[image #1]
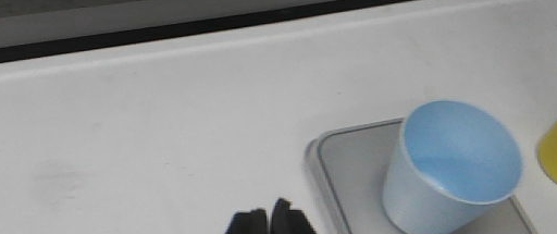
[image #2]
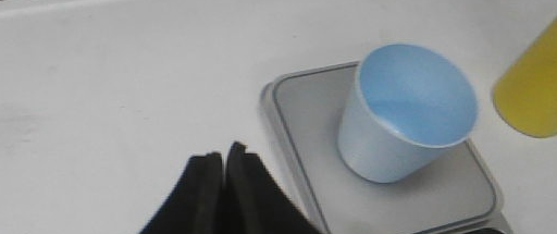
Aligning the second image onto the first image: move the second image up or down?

down

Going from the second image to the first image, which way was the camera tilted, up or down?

up

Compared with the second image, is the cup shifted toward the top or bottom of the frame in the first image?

bottom

